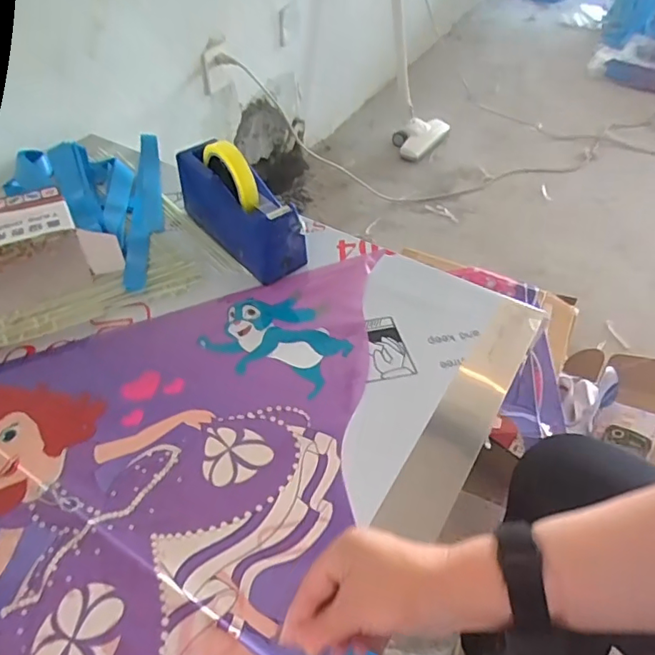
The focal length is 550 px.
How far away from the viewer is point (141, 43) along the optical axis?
997mm

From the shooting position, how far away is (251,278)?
2.296 ft

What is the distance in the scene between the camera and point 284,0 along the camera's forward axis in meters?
1.35

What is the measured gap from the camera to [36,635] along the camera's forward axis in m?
0.43

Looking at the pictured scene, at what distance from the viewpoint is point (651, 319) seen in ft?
4.04

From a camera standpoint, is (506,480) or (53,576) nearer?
(53,576)

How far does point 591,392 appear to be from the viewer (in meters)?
1.10

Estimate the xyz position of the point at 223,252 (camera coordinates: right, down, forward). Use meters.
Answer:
(-0.137, -0.099, 0.725)

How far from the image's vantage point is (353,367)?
610 millimetres

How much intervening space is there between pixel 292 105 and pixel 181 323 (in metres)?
0.99

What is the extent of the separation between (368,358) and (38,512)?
1.160ft

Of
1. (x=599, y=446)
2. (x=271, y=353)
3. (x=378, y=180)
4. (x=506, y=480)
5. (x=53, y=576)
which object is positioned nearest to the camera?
(x=53, y=576)

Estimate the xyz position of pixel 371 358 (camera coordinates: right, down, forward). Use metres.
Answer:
(0.049, 0.035, 0.619)

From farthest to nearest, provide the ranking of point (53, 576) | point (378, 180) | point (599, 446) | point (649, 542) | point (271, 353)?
1. point (378, 180)
2. point (271, 353)
3. point (599, 446)
4. point (53, 576)
5. point (649, 542)

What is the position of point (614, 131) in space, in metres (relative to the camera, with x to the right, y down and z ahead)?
(0.920, -0.627, 1.748)

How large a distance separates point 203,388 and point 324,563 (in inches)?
10.27

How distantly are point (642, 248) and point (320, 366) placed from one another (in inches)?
46.16

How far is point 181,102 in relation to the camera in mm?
1109

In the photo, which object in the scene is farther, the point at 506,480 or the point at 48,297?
the point at 506,480

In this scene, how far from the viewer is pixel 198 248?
73.2cm

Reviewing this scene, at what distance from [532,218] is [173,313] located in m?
1.14

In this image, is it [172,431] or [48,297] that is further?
[48,297]

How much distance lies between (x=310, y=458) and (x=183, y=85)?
0.88 m
